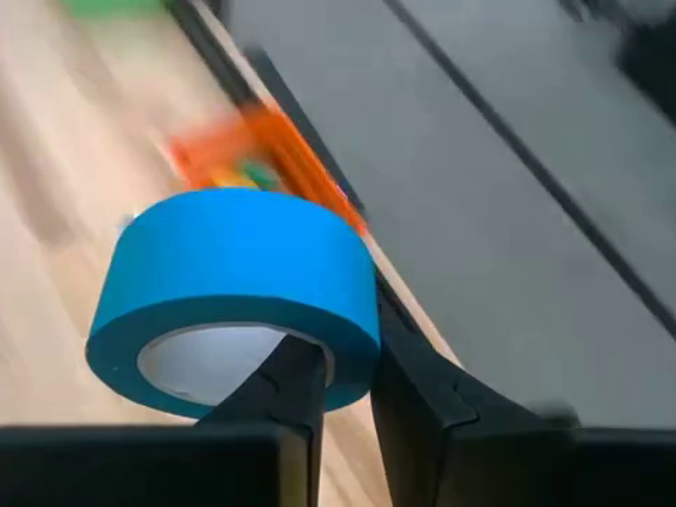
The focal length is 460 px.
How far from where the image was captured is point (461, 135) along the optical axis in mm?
1828

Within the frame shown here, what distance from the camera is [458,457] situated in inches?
2.24

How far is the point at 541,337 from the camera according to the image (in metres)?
1.529

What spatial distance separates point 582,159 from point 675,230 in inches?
17.98

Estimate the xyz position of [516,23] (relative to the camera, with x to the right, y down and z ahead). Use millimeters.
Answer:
(855, -1111, 2267)

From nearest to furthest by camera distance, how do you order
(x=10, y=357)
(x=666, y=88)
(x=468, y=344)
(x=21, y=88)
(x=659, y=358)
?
(x=10, y=357) → (x=21, y=88) → (x=468, y=344) → (x=659, y=358) → (x=666, y=88)

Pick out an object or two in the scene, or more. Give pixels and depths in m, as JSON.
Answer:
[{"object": "tape roll", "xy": [235, 290], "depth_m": 0.073}]

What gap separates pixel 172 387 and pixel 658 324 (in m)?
1.989

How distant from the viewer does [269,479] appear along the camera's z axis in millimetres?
36

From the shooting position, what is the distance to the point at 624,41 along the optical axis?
7.792 ft

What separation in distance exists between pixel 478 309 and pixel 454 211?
358 millimetres

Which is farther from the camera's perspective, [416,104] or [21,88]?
[416,104]

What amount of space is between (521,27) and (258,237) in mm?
2605

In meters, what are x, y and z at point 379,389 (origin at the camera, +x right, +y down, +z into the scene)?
(0.008, 0.027, 0.090)

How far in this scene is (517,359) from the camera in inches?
57.68

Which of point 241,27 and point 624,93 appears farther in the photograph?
point 624,93

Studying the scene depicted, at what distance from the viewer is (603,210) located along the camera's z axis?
73.67 inches

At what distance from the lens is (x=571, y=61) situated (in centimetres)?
225.5
